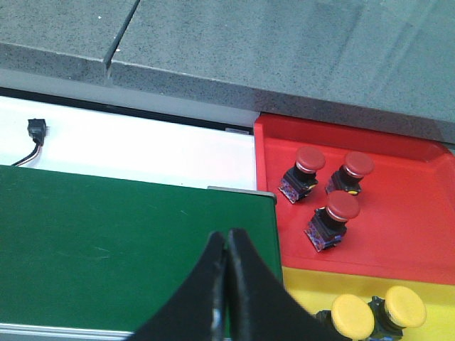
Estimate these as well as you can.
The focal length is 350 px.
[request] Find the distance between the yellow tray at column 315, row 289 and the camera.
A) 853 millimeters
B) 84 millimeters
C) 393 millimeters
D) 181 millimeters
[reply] C
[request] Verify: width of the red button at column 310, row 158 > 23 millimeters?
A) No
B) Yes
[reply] B
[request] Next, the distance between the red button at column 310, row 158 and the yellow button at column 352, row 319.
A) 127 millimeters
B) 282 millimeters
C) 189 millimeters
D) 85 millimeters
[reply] C
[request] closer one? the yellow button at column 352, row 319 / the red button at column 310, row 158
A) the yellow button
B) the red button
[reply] A
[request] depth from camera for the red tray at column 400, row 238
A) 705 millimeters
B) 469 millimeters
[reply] B
